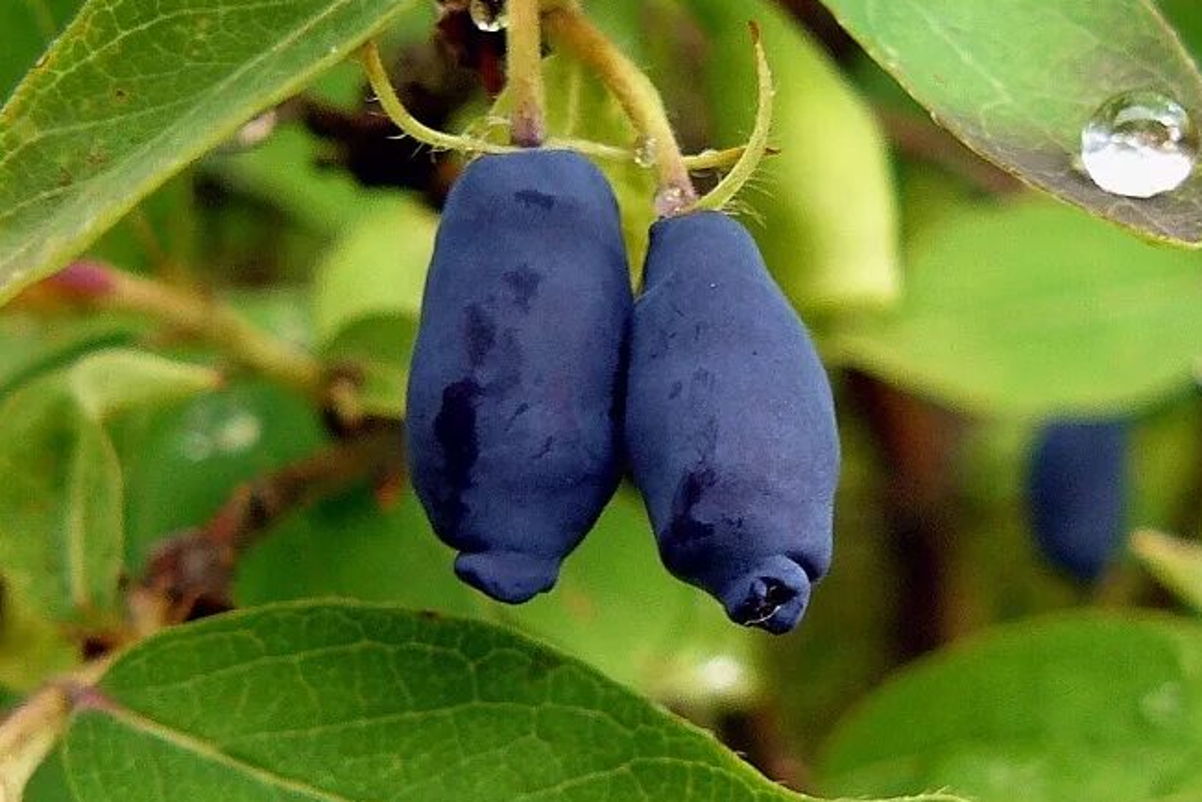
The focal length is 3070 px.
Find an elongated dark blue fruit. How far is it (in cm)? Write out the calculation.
Position in the image: (521, 366)
Opposite edges: (499, 599), (536, 150)
Apparent size = sqrt((536 - 499)**2 + (599 - 150)**2) = 451 px
Real size ~ 2.0 cm
Depth = focal length * real size / apparent size = 3070 * 2.0 / 451 = 13.6 cm
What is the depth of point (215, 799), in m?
0.153
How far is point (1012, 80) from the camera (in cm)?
14.9
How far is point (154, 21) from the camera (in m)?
0.134
